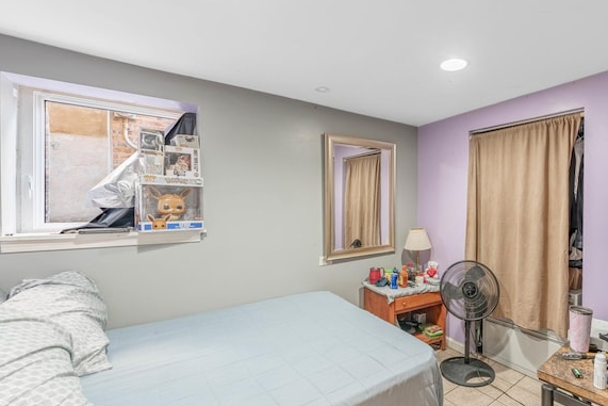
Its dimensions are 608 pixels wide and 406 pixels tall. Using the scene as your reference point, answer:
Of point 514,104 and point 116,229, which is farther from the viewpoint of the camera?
point 514,104

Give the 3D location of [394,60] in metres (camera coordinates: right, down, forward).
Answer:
(0.57, -0.89, 1.72)

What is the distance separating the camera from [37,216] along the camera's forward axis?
179cm

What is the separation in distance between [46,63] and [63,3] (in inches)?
21.6

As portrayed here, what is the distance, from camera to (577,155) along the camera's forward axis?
2.01m

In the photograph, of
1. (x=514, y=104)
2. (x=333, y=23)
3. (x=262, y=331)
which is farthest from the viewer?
(x=514, y=104)

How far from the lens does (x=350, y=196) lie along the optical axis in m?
2.71

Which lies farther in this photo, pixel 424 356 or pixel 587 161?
pixel 587 161

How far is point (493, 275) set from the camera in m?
2.17

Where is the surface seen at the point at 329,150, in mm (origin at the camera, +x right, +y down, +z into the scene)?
(243, -479, 2552)

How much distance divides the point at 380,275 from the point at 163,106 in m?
2.37

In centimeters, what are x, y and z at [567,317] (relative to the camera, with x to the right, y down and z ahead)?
(195, 84, 194)

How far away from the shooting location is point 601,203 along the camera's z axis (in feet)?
5.84

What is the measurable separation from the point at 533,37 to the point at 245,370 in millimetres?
2276

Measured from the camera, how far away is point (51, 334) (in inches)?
43.8

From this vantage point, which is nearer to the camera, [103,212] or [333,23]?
[333,23]

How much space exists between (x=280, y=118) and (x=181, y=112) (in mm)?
767

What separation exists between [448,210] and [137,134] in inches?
114

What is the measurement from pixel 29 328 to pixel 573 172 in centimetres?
331

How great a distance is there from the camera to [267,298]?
7.61 ft

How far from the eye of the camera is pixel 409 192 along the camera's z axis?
3108 mm

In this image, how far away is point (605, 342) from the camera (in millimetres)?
1639

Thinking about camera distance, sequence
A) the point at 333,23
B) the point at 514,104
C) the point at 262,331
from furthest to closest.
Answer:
the point at 514,104 > the point at 262,331 > the point at 333,23
